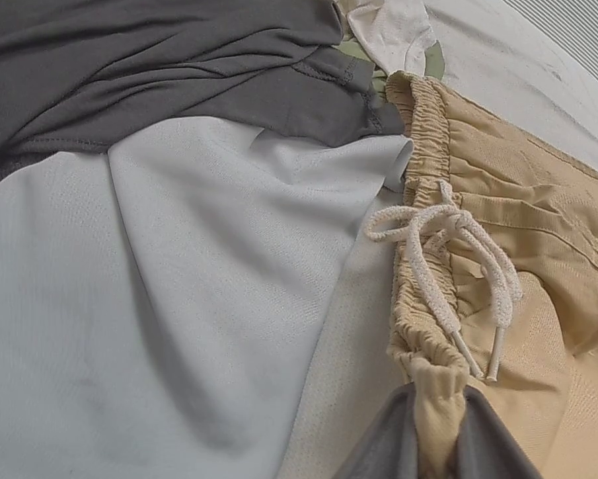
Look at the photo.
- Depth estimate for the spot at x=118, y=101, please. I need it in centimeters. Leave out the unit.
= 15.2
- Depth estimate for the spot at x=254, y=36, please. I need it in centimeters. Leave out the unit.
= 19.1
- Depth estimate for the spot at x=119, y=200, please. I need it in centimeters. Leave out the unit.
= 14.4
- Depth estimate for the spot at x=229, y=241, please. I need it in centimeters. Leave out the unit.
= 16.1
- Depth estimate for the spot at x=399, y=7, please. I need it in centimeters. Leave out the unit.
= 29.8
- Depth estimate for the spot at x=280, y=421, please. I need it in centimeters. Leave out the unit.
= 14.2
